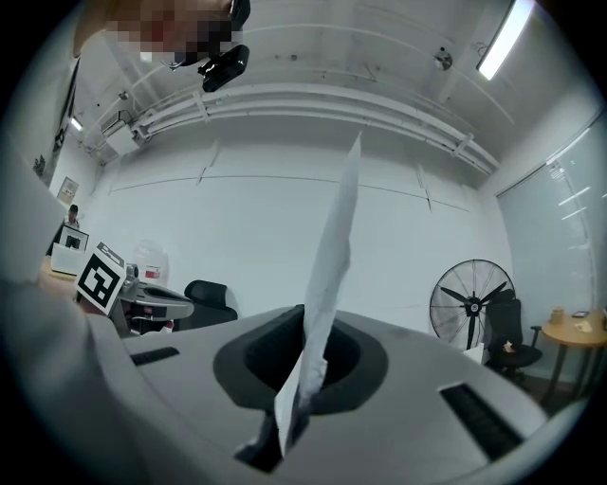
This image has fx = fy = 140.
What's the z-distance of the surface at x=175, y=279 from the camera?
Roughly 40.0 inches from the viewpoint.

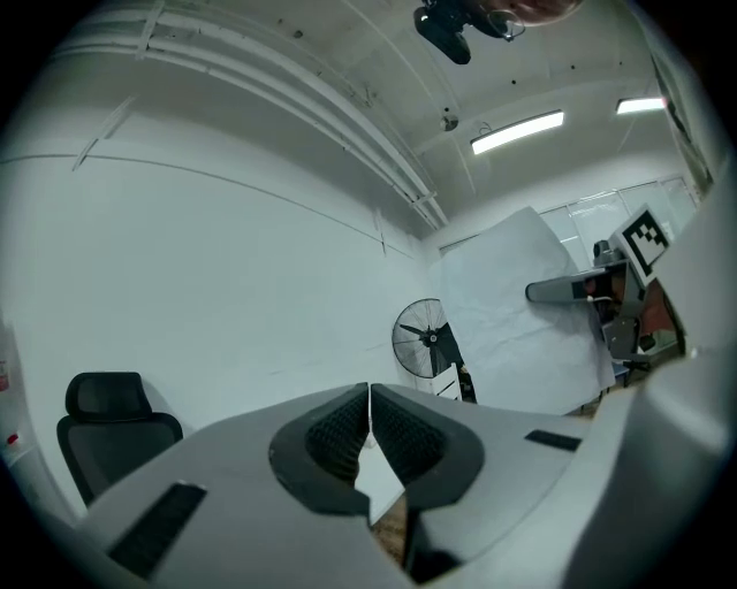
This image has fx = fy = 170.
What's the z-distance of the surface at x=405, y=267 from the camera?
Roughly 87.9 inches from the viewpoint.

